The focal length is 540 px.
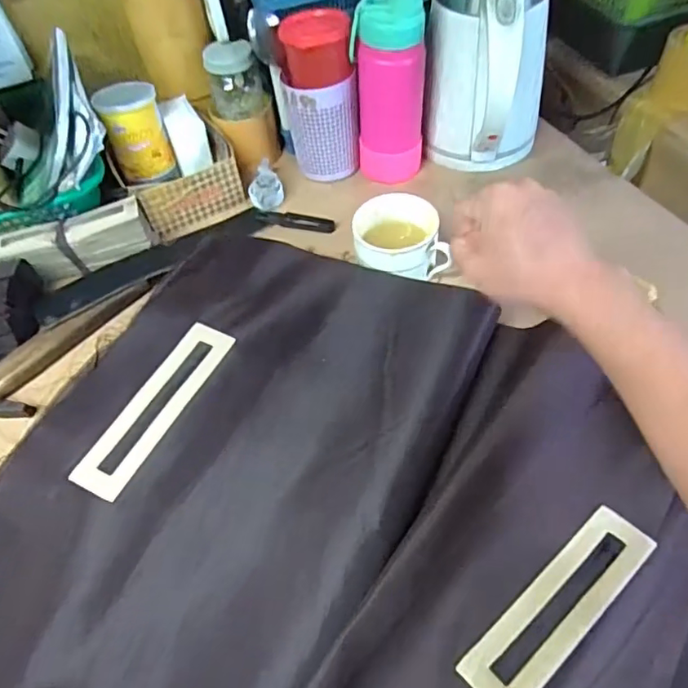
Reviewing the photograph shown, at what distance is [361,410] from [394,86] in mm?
379

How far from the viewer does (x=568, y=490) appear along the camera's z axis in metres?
0.397

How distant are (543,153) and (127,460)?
1.997 ft

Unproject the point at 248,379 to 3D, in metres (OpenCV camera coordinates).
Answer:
(-0.080, 0.029, 0.451)

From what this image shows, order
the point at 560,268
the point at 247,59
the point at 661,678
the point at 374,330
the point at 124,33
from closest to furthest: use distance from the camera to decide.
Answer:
the point at 560,268, the point at 661,678, the point at 374,330, the point at 247,59, the point at 124,33

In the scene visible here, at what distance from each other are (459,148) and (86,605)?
23.78 inches

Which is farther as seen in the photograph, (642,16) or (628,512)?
(642,16)

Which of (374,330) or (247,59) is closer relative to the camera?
(374,330)

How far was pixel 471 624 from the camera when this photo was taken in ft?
1.128

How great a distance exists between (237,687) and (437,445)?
0.710 feet

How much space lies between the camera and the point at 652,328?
299 millimetres

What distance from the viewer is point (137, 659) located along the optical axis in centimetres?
34.7

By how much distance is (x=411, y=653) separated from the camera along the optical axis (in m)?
0.329

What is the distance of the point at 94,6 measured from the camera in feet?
2.269

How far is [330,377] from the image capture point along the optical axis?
0.453 meters

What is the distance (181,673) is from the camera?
1.116 ft

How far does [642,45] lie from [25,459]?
0.934 m

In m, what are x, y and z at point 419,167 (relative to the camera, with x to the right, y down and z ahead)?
(0.098, -0.228, 0.697)

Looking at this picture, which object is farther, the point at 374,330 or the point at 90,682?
the point at 374,330

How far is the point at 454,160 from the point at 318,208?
0.597 feet

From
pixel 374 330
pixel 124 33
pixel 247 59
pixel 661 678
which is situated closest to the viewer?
pixel 661 678

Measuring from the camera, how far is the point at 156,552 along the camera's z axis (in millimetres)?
379

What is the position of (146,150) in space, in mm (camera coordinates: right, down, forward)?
(-233, -229, 646)
